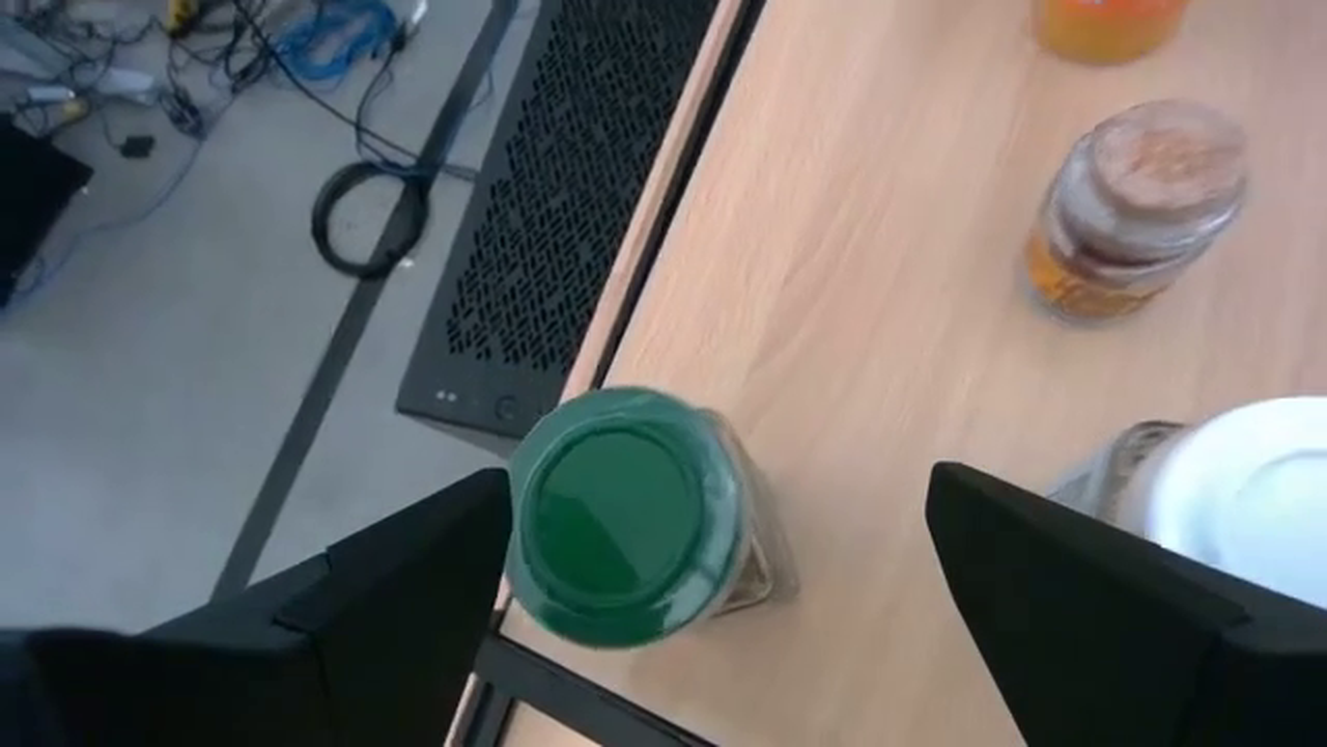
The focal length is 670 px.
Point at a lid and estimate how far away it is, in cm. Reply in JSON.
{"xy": [1236, 507], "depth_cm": 9.0}
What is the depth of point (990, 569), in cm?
9.0
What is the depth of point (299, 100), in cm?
166.4
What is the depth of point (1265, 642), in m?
0.055
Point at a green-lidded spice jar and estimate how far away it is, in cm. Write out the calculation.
Position in the image: (647, 540)
Endpoints: (585, 394), (671, 632)
Apparent span = √((671 − 585)² + (632 − 394)²) = 253 px
True span ≈ 4.4 cm
Distance from the camera = focal length × true span / apparent span = 670 × 4.4 / 253 = 11.7 cm
